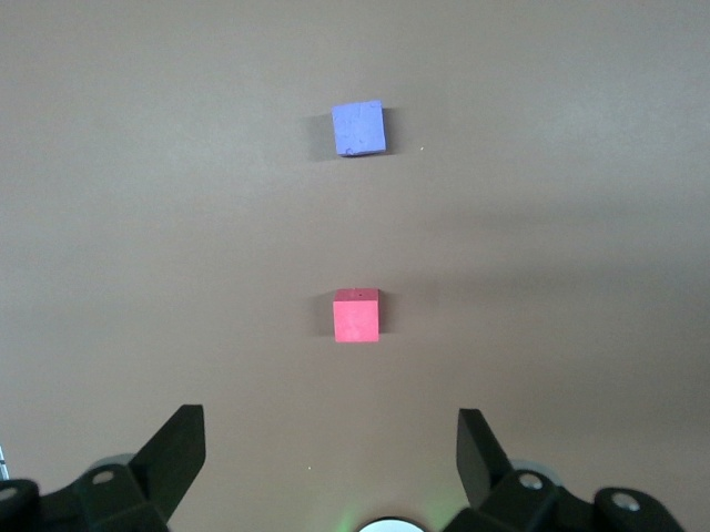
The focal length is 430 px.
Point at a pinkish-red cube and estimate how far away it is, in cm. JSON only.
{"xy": [355, 316], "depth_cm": 58.3}
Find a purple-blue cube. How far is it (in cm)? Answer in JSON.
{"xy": [357, 126], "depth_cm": 52.5}
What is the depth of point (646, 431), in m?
0.664
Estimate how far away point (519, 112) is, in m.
0.570
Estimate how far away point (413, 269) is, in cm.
62.4
